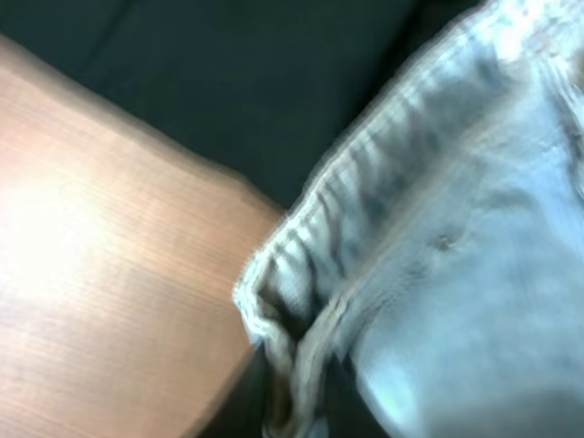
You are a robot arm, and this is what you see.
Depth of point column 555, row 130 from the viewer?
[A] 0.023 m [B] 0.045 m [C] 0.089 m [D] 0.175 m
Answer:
D
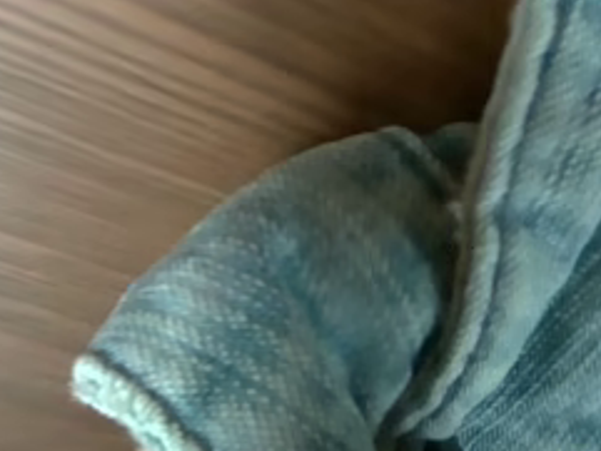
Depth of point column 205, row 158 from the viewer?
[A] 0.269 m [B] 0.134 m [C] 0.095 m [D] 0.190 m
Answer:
C
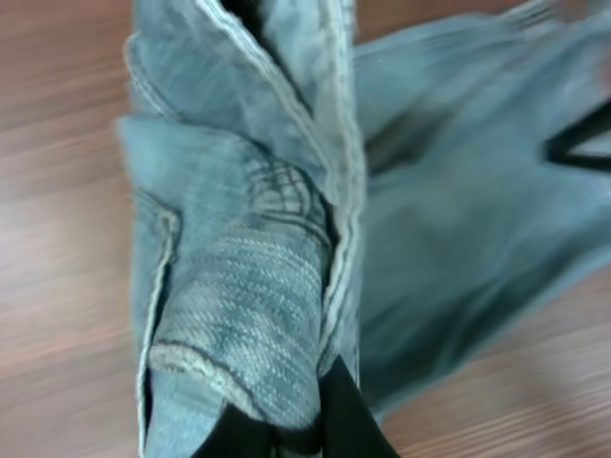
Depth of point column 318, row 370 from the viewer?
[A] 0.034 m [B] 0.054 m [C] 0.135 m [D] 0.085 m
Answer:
D
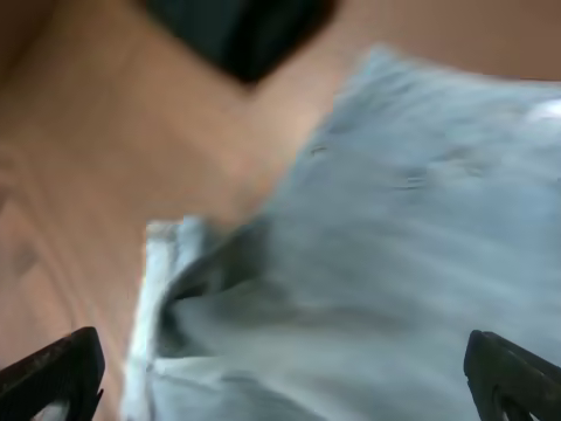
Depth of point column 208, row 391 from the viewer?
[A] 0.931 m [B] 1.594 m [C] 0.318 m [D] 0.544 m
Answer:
C
